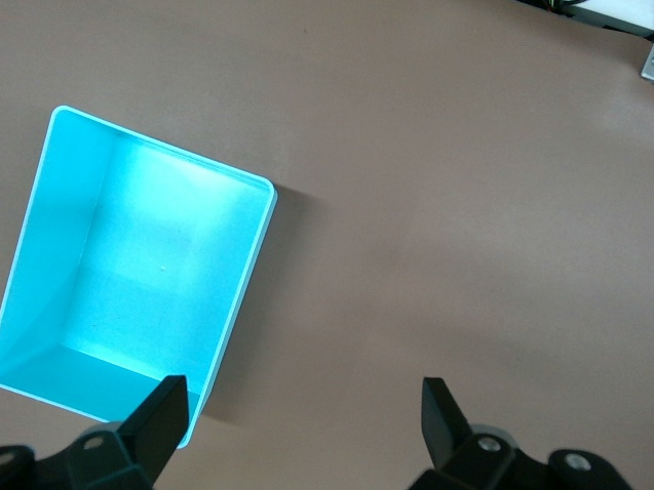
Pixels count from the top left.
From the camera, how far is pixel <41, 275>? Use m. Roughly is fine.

About 0.47 meters

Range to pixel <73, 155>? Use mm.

About 451 millimeters

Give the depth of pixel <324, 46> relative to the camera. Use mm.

About 489 millimeters

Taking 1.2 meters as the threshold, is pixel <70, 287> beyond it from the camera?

No

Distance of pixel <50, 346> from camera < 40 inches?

Yes

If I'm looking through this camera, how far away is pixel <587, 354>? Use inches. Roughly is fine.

About 21 inches

